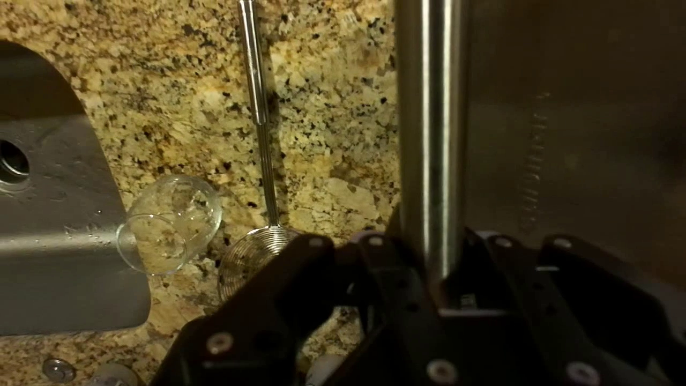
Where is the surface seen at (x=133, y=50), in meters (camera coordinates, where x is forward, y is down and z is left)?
(0.406, -0.148, 0.219)

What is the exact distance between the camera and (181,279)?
20.60 inches

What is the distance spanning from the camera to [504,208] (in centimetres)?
46.5

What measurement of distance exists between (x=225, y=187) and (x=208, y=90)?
4.42 inches

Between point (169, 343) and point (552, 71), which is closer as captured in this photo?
point (552, 71)

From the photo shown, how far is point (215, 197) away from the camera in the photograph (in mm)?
456

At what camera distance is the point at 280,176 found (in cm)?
45.8

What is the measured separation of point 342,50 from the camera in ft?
1.31

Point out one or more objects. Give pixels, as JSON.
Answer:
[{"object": "clear glass", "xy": [171, 224]}, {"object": "wire skimmer", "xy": [266, 166]}]

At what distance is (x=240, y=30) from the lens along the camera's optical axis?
1.264 feet

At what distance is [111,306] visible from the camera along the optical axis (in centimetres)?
59.5

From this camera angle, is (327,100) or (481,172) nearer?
(327,100)

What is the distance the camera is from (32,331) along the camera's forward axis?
591 millimetres

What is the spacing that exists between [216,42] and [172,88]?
71mm

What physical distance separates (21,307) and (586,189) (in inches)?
33.13

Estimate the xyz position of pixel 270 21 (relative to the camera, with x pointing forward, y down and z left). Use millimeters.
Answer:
(391, -171, 75)

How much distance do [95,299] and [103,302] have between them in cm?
2.5

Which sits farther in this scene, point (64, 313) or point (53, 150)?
point (53, 150)
